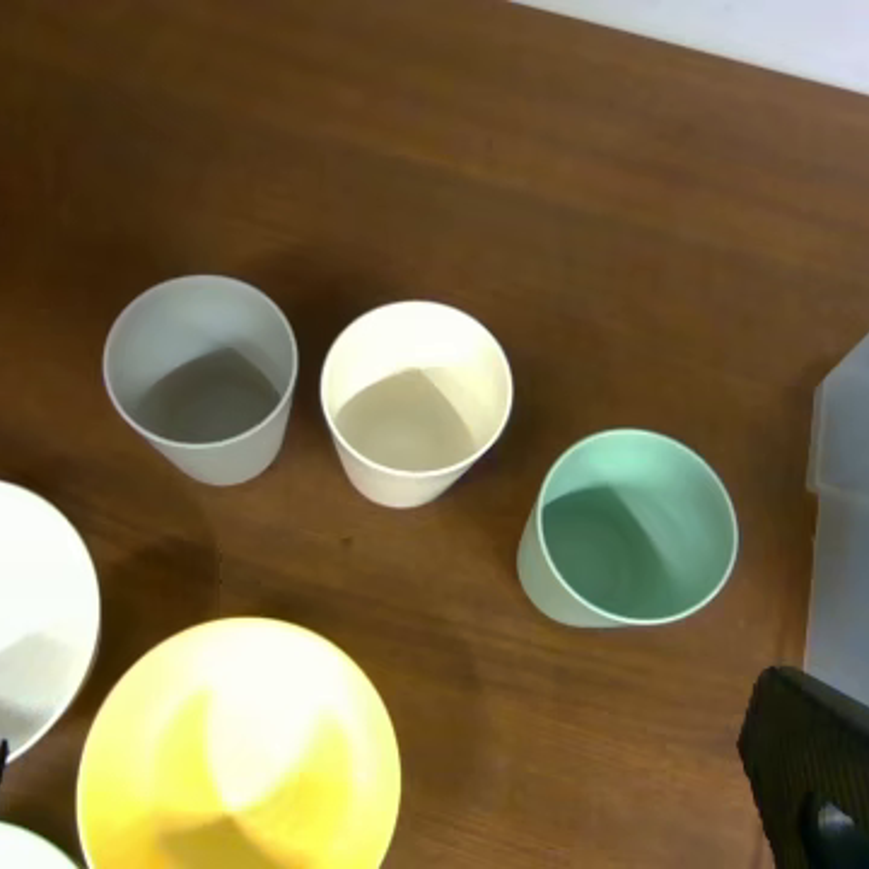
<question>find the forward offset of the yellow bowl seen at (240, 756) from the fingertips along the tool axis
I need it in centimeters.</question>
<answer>16.9 cm</answer>
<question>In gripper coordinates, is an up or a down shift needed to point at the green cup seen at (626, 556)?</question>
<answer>Down</answer>
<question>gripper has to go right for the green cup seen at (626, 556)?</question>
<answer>Yes</answer>
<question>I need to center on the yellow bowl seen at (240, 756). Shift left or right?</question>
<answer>Left</answer>
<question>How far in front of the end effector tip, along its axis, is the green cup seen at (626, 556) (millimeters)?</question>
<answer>239 mm</answer>
